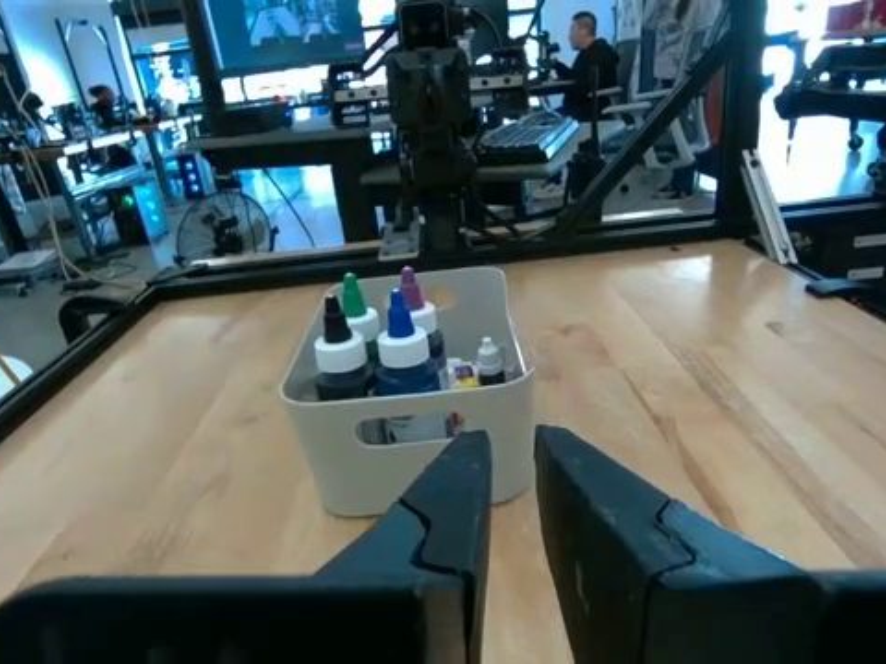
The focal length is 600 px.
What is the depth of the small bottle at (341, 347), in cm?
32.4
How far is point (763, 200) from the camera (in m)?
0.681
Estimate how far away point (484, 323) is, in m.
0.470
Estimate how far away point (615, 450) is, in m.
0.376
